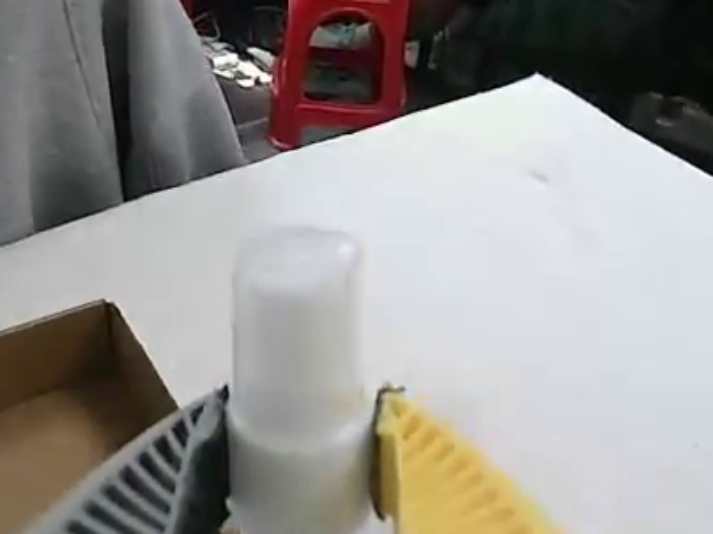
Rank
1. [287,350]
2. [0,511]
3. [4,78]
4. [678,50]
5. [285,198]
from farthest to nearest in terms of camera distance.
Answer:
[678,50] > [285,198] > [4,78] > [0,511] > [287,350]

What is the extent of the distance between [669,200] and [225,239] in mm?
349

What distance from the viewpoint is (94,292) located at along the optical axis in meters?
0.492

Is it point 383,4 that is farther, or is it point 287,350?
point 383,4

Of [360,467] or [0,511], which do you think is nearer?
[360,467]

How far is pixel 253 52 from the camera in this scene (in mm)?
2089

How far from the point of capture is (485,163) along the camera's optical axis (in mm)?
646

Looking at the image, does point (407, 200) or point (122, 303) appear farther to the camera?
point (407, 200)

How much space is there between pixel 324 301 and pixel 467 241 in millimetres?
469

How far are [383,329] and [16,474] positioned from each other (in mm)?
221

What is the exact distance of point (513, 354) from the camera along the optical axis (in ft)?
1.618

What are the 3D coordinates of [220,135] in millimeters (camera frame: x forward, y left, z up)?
(612, 106, 102)

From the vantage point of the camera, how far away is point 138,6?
0.521 meters

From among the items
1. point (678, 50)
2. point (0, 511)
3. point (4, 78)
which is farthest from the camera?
point (678, 50)

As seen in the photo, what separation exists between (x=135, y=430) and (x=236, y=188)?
0.726 feet

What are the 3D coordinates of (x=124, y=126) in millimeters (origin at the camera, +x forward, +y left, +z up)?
(564, 166, 101)

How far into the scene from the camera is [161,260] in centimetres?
51.9

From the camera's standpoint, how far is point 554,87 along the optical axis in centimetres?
75.7

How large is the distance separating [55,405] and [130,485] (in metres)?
0.355

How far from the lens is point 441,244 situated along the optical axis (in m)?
0.564

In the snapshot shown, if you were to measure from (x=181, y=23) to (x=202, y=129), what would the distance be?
0.081 meters

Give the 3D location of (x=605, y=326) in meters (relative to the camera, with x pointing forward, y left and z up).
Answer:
(0.522, -0.160, -0.038)

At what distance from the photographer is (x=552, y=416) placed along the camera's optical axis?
462mm
